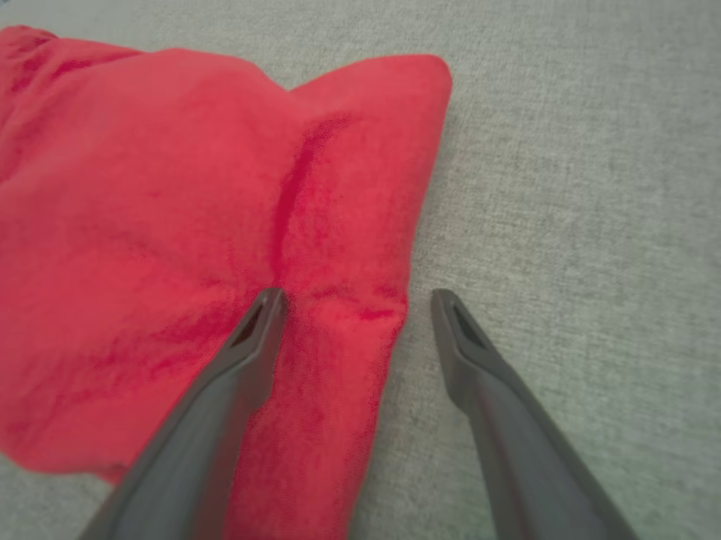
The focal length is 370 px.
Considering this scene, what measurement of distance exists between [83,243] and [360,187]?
3.58 inches

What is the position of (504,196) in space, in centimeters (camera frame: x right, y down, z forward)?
(4.6, -2.4, 12.2)

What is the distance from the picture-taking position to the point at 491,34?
0.15 meters

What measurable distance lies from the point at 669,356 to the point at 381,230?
0.08 m

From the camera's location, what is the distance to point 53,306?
0.11m

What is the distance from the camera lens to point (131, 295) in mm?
107

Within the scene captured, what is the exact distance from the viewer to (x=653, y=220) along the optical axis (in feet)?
0.36

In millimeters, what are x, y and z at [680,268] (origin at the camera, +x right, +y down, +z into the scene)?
(88, 0, 103)

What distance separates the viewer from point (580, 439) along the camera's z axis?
8.9cm

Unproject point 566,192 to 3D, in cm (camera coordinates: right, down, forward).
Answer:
(6.5, -2.5, 12.0)

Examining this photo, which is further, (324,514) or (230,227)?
(230,227)

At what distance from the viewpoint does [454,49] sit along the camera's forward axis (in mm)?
154

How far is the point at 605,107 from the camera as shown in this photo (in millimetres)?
131

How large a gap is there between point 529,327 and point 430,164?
53mm

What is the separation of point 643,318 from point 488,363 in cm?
5.0

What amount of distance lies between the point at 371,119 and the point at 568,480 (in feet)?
0.32

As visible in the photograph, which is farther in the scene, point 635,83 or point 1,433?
point 635,83

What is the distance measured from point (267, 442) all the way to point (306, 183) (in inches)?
2.87

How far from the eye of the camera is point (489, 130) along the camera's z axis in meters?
0.14

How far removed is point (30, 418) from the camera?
102 mm
